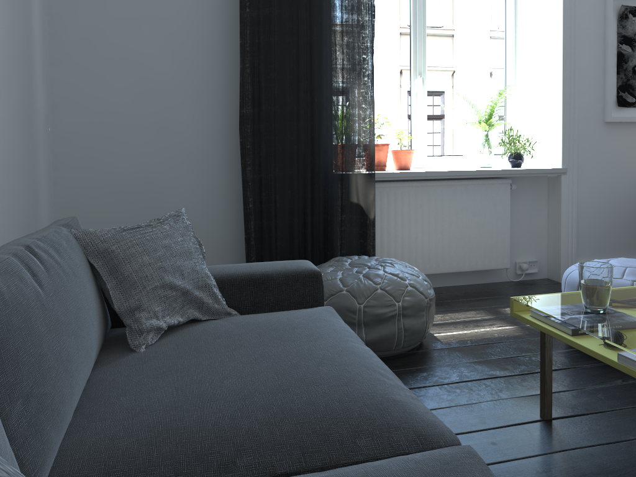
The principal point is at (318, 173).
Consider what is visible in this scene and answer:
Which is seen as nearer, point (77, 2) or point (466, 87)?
point (77, 2)

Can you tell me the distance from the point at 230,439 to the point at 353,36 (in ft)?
8.20

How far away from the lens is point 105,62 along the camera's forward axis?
9.64 ft

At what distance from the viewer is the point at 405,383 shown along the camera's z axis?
2115 millimetres

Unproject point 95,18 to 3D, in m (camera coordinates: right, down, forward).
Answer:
(-1.19, -0.83, 2.92)

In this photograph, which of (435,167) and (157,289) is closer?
(157,289)

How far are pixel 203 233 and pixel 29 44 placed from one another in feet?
4.25

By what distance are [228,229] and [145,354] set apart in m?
1.71

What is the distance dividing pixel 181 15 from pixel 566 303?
6598mm

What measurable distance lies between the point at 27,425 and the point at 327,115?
2394mm

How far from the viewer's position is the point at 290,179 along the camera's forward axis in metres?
3.07

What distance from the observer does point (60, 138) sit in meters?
2.90

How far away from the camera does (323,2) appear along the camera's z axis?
3082mm

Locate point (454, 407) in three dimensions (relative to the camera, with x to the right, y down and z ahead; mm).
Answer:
(478, 821, 1916)

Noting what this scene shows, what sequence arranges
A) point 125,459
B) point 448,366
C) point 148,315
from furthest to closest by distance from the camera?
point 448,366 > point 148,315 > point 125,459

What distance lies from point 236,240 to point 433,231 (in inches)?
49.0

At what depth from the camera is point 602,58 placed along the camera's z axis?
12.1 feet

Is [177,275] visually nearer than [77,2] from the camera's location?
Yes

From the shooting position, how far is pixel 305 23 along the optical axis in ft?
9.98

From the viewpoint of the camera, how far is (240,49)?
298 cm

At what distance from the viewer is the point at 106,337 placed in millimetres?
1625

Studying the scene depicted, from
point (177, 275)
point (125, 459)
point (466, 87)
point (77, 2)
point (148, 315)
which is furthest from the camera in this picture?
point (466, 87)

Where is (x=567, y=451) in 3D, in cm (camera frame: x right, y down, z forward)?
(75, 83, 164)
